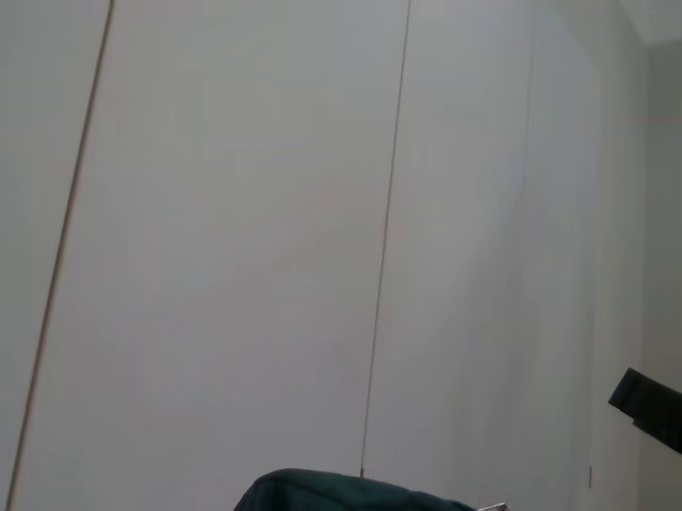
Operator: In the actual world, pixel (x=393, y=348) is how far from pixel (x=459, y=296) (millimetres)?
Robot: Estimated: 170 mm.
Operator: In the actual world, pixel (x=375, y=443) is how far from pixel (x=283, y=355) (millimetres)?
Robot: Estimated: 179 mm.
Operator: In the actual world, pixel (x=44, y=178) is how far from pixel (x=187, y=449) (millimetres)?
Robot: Estimated: 233 mm.
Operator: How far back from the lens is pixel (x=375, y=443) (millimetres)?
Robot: The camera is 710 mm from pixel (x=375, y=443).
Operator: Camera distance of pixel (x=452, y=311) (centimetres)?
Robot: It's about 85.4 cm away.
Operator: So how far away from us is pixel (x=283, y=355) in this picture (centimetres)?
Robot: Pixel (x=283, y=355) sits about 60.5 cm away.
